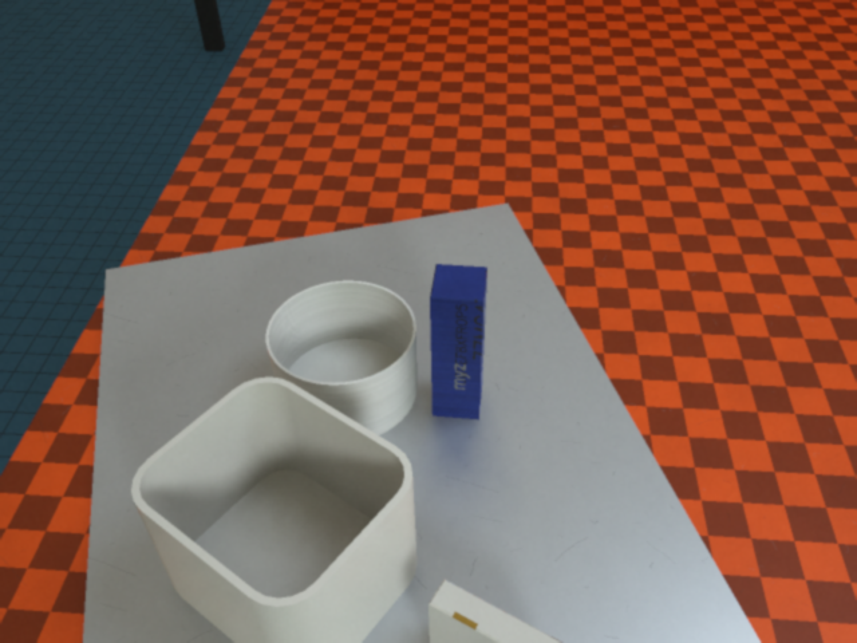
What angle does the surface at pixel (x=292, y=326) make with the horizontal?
89°
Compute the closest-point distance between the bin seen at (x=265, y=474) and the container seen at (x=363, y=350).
2.2 centimetres
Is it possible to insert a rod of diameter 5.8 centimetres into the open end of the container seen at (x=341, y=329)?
yes
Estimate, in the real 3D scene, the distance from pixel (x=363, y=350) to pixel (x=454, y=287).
11.7 centimetres
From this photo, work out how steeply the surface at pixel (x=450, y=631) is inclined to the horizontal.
90°
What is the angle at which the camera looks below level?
43°
